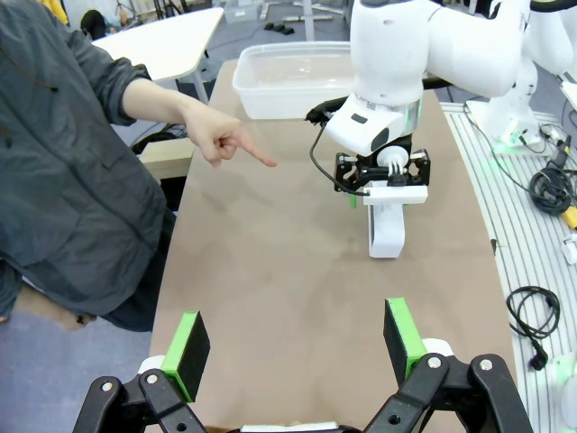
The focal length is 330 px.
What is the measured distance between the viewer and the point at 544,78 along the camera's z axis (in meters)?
2.216

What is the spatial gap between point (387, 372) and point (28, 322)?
6.659ft

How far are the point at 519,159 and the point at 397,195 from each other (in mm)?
722

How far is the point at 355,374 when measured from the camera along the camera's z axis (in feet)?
1.438

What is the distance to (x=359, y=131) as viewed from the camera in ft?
1.185

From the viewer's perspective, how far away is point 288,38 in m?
2.753

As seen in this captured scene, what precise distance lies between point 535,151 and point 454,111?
0.971 ft

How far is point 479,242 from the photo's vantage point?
0.536m

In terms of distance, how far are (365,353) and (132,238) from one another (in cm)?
50.6

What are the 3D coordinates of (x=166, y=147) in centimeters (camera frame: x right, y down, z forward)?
(-68.9, -40.8, 169.5)

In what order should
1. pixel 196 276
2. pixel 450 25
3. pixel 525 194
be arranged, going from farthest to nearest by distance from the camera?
pixel 525 194
pixel 196 276
pixel 450 25

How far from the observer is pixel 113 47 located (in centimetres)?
114.2

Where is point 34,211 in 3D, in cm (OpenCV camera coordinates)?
(-41.0, -1.6, 41.1)

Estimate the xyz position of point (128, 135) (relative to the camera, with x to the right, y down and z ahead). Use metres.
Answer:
(-1.228, -0.646, 2.214)

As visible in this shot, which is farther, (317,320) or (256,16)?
(256,16)

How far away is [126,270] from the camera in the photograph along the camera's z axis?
631 millimetres

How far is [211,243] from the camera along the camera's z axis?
578mm

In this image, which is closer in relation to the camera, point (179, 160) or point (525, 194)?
point (525, 194)

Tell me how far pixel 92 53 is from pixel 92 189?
273mm

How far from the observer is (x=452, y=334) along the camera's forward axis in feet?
1.488

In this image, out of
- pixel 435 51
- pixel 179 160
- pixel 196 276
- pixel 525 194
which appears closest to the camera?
pixel 435 51

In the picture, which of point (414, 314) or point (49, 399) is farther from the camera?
point (49, 399)

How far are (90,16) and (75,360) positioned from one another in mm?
3781
